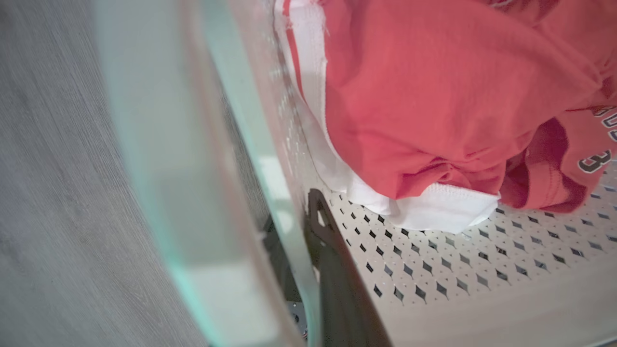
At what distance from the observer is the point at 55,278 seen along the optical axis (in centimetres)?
41.3

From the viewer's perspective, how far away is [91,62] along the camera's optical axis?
328mm

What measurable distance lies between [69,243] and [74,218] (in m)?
0.055

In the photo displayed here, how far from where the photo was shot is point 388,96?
0.419 feet

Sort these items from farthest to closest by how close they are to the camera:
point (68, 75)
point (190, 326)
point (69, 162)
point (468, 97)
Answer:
point (190, 326) → point (69, 162) → point (68, 75) → point (468, 97)

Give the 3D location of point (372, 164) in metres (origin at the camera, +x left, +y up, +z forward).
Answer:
(-0.040, 0.001, 0.146)

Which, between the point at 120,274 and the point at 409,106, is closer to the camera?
the point at 409,106

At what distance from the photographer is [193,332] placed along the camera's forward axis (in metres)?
0.475

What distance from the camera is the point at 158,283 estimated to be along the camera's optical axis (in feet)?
1.424

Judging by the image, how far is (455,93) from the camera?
13.0 cm

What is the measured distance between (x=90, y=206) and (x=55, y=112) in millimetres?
158

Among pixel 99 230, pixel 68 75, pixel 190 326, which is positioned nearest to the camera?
pixel 68 75

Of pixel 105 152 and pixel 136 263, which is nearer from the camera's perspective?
pixel 105 152

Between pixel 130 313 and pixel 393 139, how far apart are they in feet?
1.933

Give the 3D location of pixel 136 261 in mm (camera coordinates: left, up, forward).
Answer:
(310, -173, 418)

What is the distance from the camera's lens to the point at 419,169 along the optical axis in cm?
16.0

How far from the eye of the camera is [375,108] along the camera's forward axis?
13.0 centimetres

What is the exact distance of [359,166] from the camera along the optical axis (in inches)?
5.77

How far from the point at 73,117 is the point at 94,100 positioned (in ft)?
0.147

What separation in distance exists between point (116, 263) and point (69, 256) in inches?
3.34

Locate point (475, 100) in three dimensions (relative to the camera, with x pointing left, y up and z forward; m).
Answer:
(-0.094, 0.037, 0.131)

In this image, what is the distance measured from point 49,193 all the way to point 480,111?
58.5 centimetres
